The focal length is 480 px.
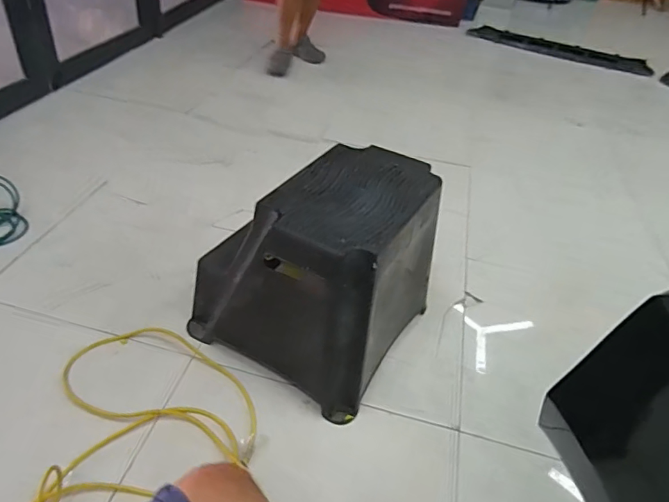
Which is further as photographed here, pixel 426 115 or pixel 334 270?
pixel 426 115

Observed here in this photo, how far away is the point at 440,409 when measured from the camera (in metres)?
1.044

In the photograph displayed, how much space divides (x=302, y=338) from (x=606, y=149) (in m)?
1.854

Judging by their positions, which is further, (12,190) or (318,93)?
(318,93)

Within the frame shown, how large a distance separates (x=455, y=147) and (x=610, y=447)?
171.1cm

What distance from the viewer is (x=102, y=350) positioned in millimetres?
1014

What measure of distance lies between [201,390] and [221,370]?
0.062 meters

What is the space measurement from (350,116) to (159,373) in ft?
5.138

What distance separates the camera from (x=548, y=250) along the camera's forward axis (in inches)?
66.10

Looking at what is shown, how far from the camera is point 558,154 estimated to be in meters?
2.146

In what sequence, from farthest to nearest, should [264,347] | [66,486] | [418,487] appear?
1. [264,347]
2. [418,487]
3. [66,486]

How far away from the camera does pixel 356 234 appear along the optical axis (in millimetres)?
841

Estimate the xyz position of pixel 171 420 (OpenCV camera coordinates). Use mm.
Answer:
(-329, 342, 934)

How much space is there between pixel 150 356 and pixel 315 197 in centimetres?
51.2

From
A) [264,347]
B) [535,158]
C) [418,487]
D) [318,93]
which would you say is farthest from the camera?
[318,93]

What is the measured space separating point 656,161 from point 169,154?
1909mm

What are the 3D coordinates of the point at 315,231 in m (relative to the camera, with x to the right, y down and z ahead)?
(-0.034, -0.033, 0.831)

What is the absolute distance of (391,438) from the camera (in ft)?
3.239

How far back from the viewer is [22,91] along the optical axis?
188.1cm

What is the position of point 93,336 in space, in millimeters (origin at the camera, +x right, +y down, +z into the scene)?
(-535, 189, 1025)

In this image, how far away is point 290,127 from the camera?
80.60 inches

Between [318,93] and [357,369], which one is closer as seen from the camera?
[357,369]

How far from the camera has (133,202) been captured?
151.6 cm
